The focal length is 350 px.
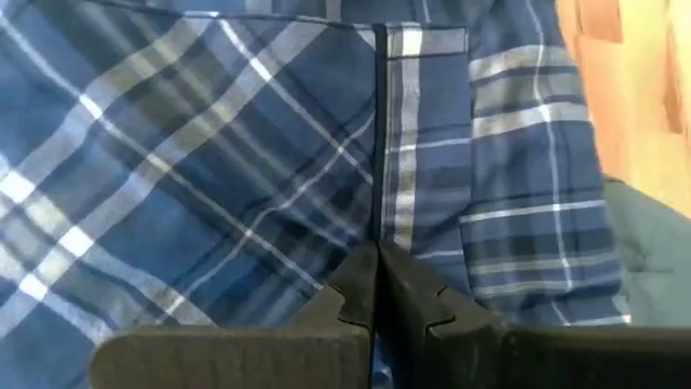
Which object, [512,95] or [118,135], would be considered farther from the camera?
[512,95]

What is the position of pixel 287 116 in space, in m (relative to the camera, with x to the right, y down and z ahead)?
(-0.017, -0.023, 0.100)

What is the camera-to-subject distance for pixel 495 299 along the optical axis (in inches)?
4.04

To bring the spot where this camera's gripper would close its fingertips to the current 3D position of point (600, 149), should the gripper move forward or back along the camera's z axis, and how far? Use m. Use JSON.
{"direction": "forward", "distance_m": 0.121}

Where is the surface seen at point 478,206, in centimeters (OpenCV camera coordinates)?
(4.0, 0.3, 10.8)

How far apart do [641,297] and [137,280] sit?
21.9 cm

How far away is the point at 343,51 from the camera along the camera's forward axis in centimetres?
10.5

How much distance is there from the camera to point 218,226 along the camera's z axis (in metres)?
0.094

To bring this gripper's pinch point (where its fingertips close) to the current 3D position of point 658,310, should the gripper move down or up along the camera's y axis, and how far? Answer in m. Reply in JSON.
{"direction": "down", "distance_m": 0.037}

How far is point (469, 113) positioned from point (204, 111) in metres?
0.079

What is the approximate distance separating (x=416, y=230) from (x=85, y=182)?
0.091m

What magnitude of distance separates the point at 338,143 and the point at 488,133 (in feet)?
0.160

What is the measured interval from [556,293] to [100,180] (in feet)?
0.425

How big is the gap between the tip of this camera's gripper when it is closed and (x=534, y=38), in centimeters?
9.1

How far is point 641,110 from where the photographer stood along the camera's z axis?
24.5 centimetres

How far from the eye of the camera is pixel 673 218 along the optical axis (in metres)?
0.196

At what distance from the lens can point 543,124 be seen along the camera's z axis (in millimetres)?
112

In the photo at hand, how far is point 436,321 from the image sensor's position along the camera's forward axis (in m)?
0.060

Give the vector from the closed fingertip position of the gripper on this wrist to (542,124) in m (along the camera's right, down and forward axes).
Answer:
(0.053, -0.043, 0.002)

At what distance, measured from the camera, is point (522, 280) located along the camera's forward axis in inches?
4.06

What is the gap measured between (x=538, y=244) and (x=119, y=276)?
0.118 m

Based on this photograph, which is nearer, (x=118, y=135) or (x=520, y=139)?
(x=118, y=135)

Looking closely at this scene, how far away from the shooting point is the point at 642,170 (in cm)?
23.6

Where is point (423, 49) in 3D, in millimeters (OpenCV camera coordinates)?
(24, -47, 111)
